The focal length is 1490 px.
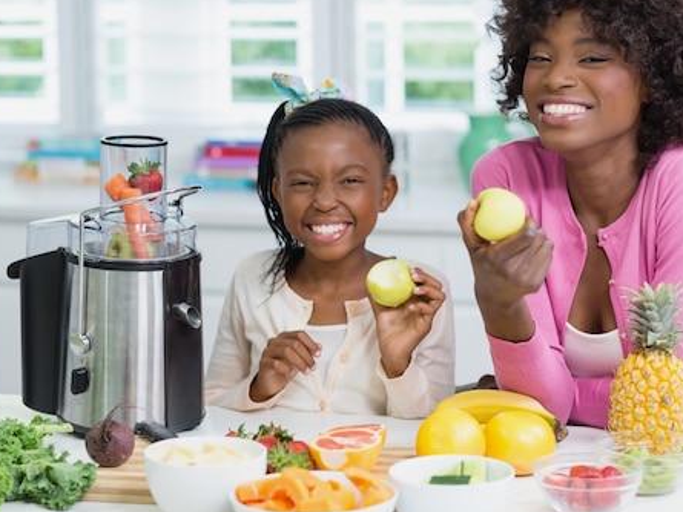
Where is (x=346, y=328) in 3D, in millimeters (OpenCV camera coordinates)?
(7, 113, 2305)

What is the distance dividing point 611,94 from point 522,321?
1.25 feet

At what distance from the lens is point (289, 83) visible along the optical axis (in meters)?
2.31

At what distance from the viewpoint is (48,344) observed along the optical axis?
1.99 meters

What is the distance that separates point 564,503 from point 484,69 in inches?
91.9

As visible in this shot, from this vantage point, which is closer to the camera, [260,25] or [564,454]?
[564,454]

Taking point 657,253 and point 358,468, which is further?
point 657,253

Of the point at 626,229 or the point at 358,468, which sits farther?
the point at 626,229

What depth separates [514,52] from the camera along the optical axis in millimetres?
2276

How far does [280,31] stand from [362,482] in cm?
242

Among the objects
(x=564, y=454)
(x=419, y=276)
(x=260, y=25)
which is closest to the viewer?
(x=564, y=454)

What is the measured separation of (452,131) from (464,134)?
4 cm

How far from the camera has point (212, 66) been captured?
3923 mm

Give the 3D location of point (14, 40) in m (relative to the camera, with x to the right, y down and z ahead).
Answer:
(-0.90, -0.59, 4.10)

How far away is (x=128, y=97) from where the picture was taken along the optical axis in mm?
3987

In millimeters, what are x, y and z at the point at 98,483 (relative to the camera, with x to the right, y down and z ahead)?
(-278, 261, 1717)

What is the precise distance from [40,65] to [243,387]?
6.52ft

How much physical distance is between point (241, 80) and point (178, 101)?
0.59 feet

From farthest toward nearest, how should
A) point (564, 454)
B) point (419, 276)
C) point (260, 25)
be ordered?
point (260, 25)
point (419, 276)
point (564, 454)

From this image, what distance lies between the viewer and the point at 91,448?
1.77 m

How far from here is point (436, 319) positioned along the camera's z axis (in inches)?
88.4

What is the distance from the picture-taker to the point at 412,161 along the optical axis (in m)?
3.83

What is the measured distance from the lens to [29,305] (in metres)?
2.00
